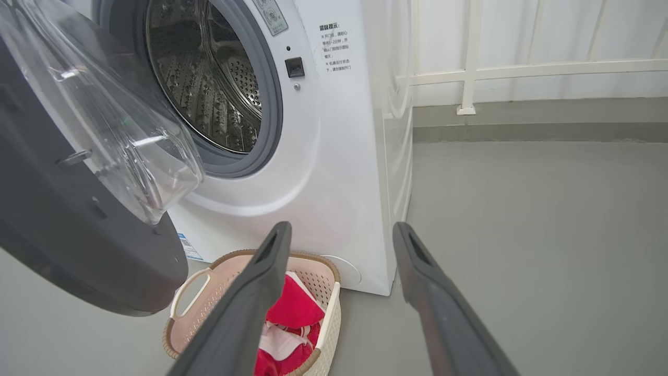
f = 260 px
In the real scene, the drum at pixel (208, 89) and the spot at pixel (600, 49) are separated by 1233 millimeters, point to point.
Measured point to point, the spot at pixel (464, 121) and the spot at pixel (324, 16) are 882 millimeters apart.
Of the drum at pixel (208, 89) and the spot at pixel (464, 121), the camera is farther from the spot at pixel (464, 121).
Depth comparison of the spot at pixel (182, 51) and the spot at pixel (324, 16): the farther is the spot at pixel (182, 51).
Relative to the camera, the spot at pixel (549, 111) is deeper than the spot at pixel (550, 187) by 239 millimeters.
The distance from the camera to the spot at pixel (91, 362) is 517 millimeters.
